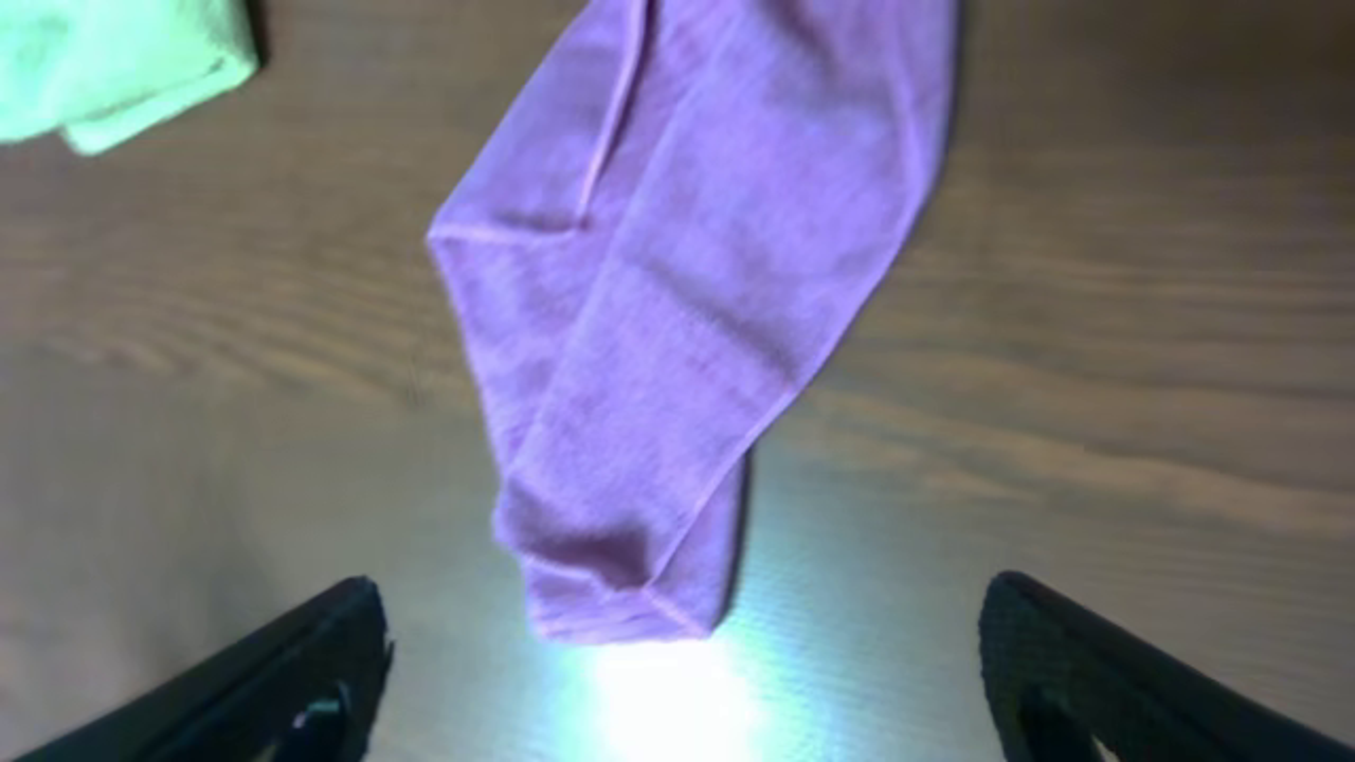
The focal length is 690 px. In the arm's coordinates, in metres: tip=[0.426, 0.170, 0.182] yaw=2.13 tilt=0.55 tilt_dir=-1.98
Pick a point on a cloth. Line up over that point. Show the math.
Cloth: at (680, 210)
Going straight down, the gripper lands at: (827, 472)
Offset right in the picture ≈ -0.059 m
Offset up in the picture ≈ 0.107 m
Picture right, in the arm's axes = (cos(yaw), sin(yaw)) = (cos(2.13), sin(2.13)) = (-0.531, 0.848)
Picture up, in the arm's axes = (-sin(yaw), cos(yaw)) = (-0.848, -0.531)
Move = offset right * picture right + offset up * picture up = -0.059 * (-0.531, 0.848) + 0.107 * (-0.848, -0.531) = (-0.059, -0.107) m
New position = tip + move = (0.426, 0.170) + (-0.059, -0.107) = (0.367, 0.063) m
Length of the move = sqrt((-0.059)^2 + (-0.107)^2) = 0.122 m
Lined up before the move (within 0.02 m)? 0.122 >= 0.02, so no
